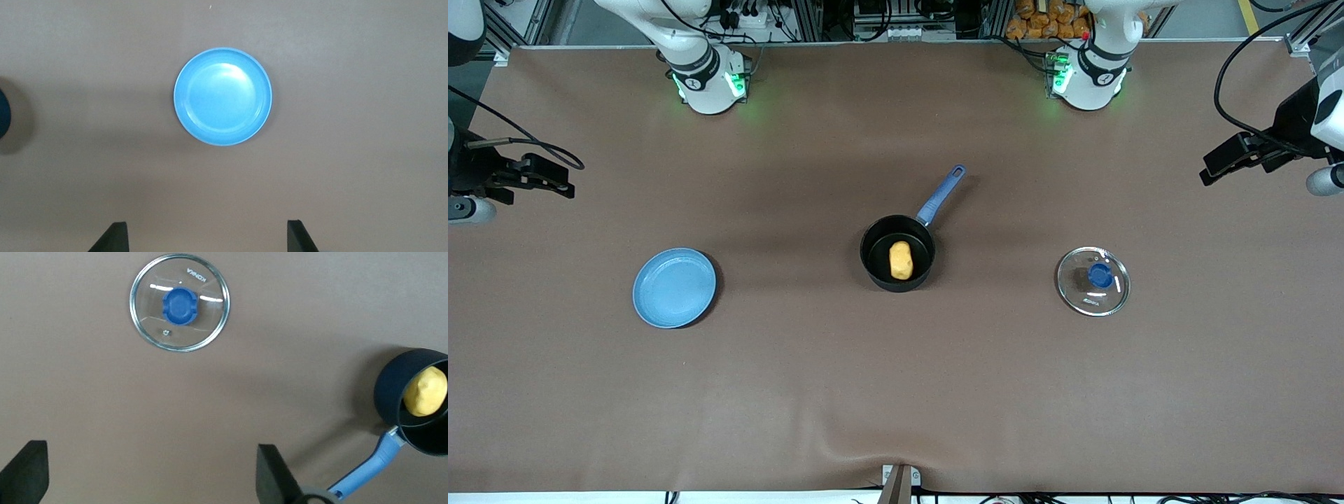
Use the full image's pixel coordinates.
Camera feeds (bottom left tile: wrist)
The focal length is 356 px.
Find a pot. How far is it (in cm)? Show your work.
Position in the image: (400, 386)
Edges: (419, 349), (419, 450)
Size in pixels = 450 - 349 = 101 px
Physical size ≈ 17.3 cm
Distance = focal length × physical size / size in pixels = 356 × 17.3 / 101 = 61.0 cm
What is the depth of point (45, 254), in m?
0.61
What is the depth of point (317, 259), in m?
0.61
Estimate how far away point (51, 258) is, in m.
0.61
